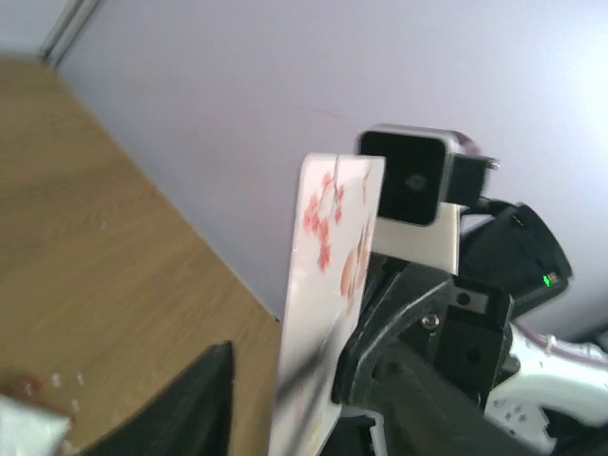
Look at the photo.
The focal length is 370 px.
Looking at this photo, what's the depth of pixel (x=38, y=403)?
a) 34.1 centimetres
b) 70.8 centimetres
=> a) 34.1 centimetres
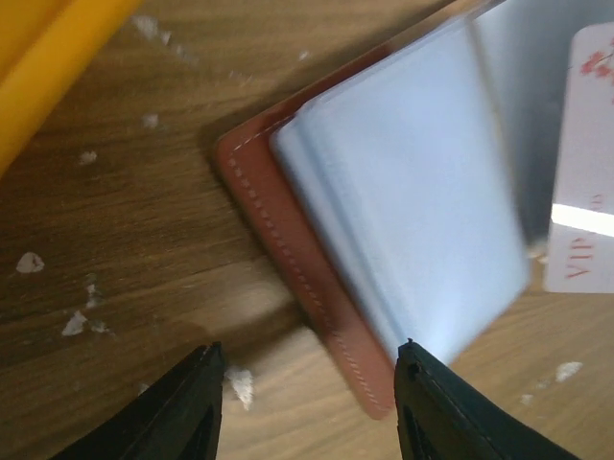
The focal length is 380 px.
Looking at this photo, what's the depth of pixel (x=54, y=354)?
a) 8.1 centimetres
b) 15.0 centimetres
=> a) 8.1 centimetres
